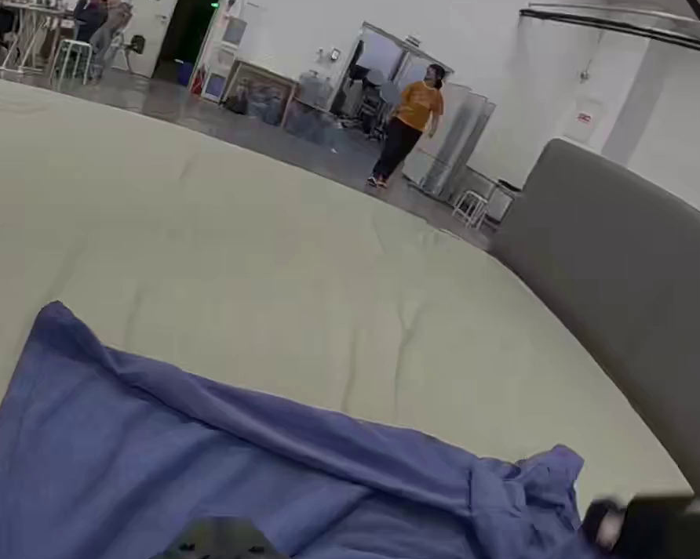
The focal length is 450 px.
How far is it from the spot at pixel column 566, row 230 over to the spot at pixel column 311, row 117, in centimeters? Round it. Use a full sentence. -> The actual distance between the spot at pixel column 566, row 230 and the spot at pixel column 311, row 117 is close to 577 centimetres.
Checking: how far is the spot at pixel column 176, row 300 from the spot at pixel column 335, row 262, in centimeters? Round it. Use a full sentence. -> The actual distance between the spot at pixel column 176, row 300 and the spot at pixel column 335, row 262 is close to 35 centimetres.
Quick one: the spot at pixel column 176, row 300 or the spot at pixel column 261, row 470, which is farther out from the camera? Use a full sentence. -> In terms of distance to the camera, between the spot at pixel column 261, row 470 and the spot at pixel column 176, row 300 the larger belongs to the spot at pixel column 176, row 300.
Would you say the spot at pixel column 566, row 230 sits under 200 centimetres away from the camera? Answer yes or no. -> yes
